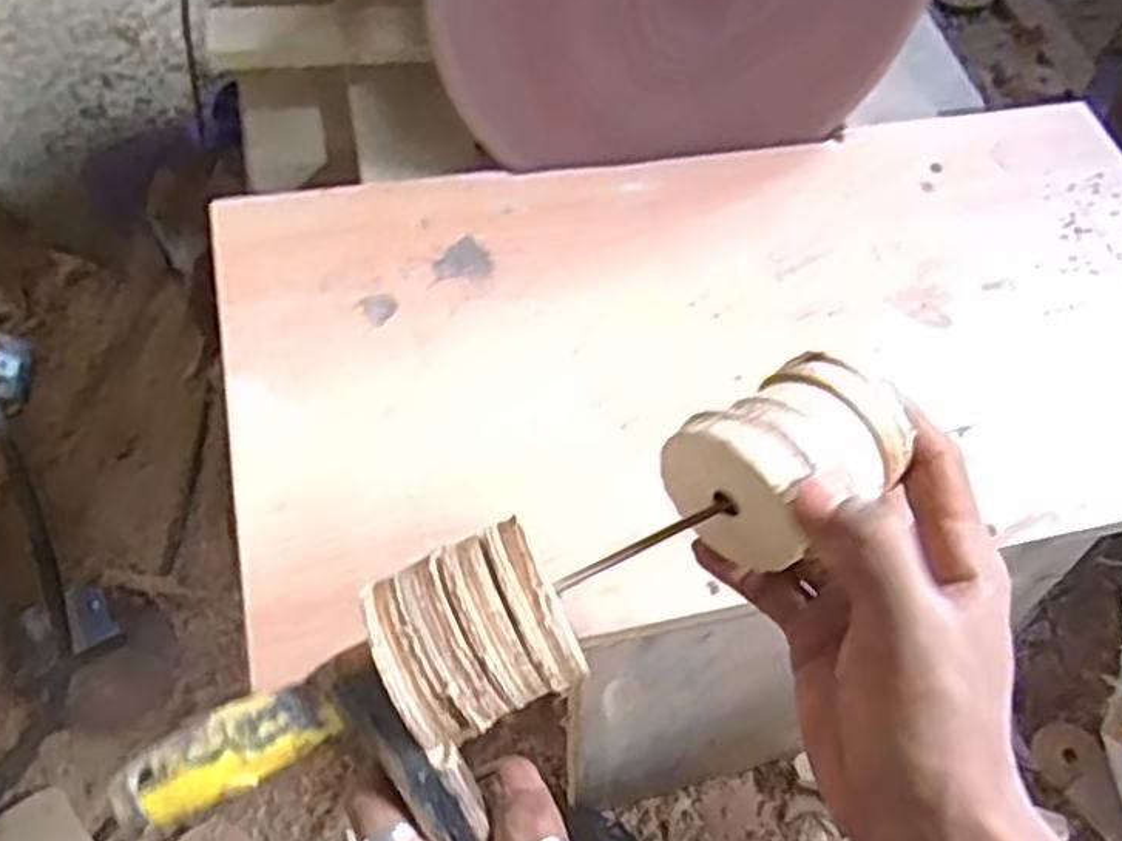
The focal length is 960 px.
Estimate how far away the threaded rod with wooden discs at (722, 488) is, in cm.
29.2
